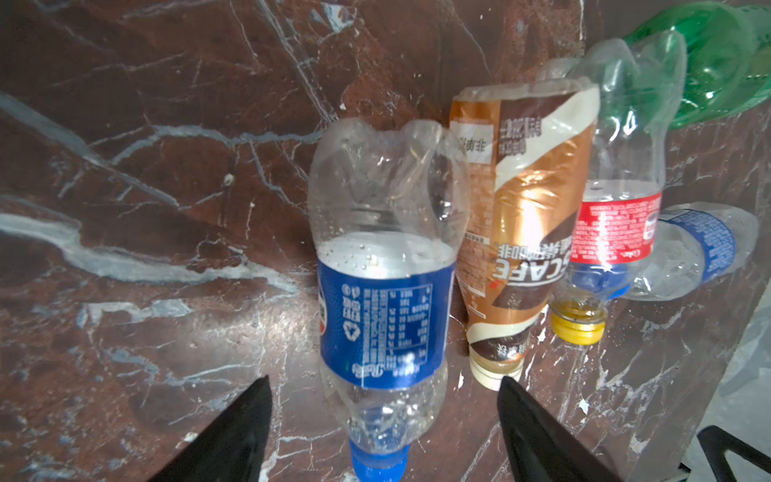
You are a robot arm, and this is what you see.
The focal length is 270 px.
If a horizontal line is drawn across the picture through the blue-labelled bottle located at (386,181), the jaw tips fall below it.
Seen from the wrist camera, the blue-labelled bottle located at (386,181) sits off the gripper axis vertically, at 6.5 cm up.
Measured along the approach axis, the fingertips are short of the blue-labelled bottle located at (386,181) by 2.3 cm.
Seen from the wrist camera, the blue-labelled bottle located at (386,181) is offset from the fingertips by 0.2 cm to the right.
